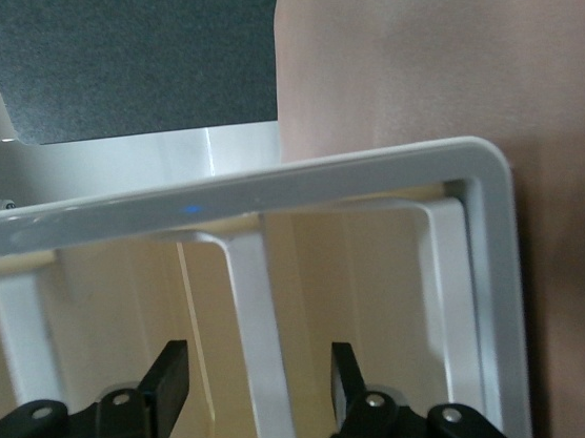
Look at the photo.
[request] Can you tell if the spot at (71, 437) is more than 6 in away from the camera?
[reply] Nope.
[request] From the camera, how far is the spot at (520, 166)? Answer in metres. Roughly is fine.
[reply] 0.14 m.
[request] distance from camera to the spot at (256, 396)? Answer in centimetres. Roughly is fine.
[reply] 13 cm.
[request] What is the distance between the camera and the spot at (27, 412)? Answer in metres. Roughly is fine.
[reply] 0.10 m.
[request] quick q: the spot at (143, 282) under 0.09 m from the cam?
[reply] Nope.
